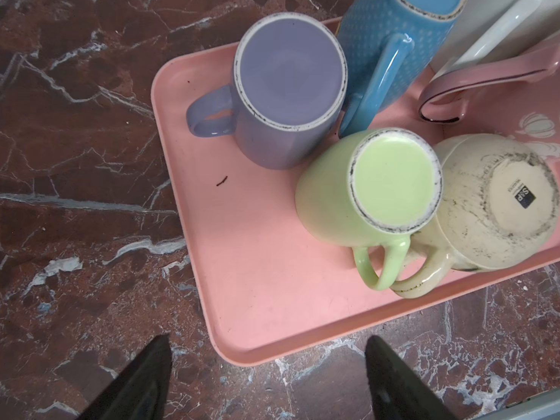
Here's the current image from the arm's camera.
Q1. If a scanner moves across this frame left to right, which of the lilac mug at pixel column 287, row 86 or the light-green mug at pixel column 373, row 188 gets scanned earlier?
Options: the lilac mug | the light-green mug
A1. the lilac mug

Q2. If a loop walks image rows from top to bottom, which of the lilac mug at pixel column 287, row 86 or the light-green mug at pixel column 373, row 188 does it hit last?
Options: the lilac mug | the light-green mug
A2. the light-green mug

Q3. If the lilac mug at pixel column 287, row 86 and the light-green mug at pixel column 373, row 188 are sorted by x with reverse=False, which ends up last, the lilac mug at pixel column 287, row 86 or the light-green mug at pixel column 373, row 188?
Options: the lilac mug | the light-green mug
A3. the light-green mug

